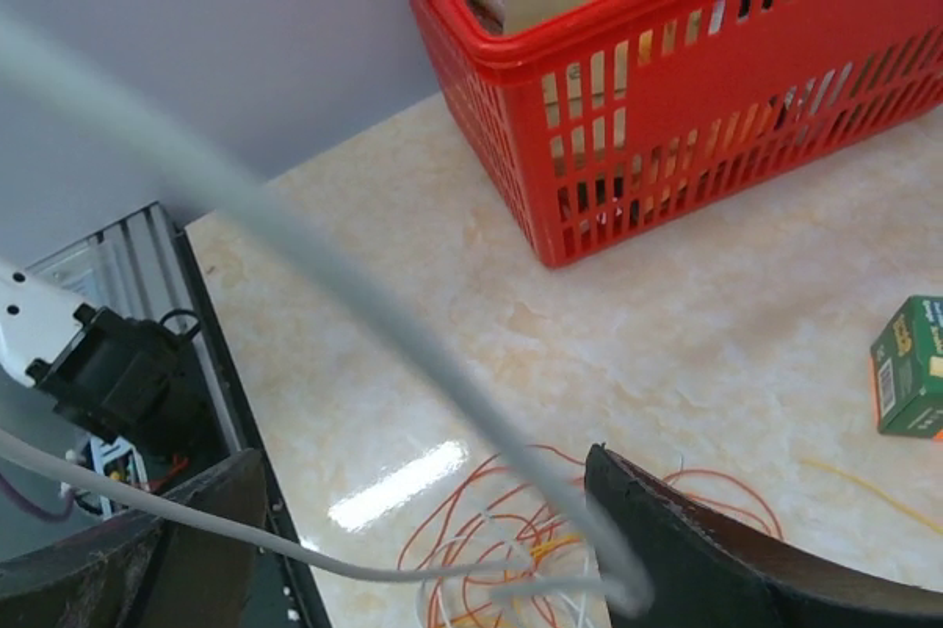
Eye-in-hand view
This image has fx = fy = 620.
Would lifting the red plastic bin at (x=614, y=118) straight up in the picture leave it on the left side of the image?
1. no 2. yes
1

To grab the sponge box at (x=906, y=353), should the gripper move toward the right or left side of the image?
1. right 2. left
1

